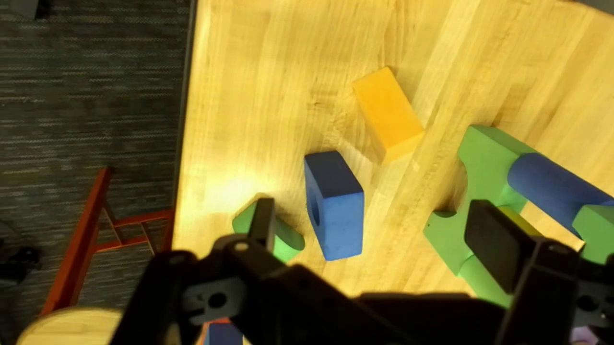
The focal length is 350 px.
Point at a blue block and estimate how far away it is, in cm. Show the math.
Position in the image: (342, 225)
Endpoints: (329, 151), (342, 258)
Span in pixels = √((342 - 329)² + (258 - 151)²) = 108 px
Actual span ≈ 10.5 cm
Distance = focal length · actual span / span in pixels = 350 · 10.5 / 108 = 34.0 cm
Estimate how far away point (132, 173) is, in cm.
137.0
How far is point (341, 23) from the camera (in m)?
0.301
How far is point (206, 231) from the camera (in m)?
0.379
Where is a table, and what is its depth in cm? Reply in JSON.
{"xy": [269, 96], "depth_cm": 31.8}
